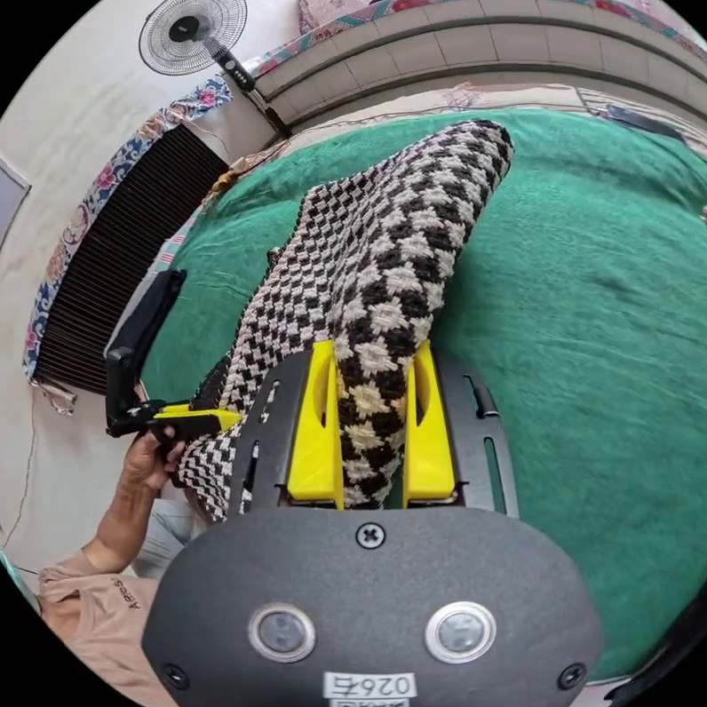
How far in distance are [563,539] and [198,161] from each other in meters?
1.634

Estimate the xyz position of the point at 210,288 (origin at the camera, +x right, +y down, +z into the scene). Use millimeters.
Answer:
(-327, -144, 507)

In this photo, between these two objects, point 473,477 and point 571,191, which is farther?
point 571,191

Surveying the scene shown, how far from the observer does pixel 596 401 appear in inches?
5.12

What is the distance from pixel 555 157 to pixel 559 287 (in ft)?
0.662

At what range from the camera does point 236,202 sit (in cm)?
63.9

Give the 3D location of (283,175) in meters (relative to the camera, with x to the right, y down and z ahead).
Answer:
(-0.181, -0.431, 0.511)

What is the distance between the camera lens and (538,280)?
0.181 metres

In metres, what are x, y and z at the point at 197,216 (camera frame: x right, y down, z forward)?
(-0.670, -0.563, 0.850)

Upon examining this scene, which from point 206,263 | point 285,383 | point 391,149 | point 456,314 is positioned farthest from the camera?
point 206,263

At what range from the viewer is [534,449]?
147 millimetres

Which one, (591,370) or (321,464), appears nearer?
(321,464)

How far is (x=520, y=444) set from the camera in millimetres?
153

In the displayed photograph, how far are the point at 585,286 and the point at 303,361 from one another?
240mm

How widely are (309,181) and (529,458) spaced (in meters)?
0.566

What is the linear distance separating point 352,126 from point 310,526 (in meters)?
0.751

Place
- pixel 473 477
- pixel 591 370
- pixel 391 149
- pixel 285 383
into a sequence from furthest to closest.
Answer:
pixel 391 149
pixel 591 370
pixel 285 383
pixel 473 477

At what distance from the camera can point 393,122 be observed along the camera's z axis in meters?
0.371

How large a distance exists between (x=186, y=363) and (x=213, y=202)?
2.359ft

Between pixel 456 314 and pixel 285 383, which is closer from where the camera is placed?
pixel 285 383

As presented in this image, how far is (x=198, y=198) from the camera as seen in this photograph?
970mm

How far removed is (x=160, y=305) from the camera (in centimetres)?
63.7

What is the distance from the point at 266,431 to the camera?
0.078 m
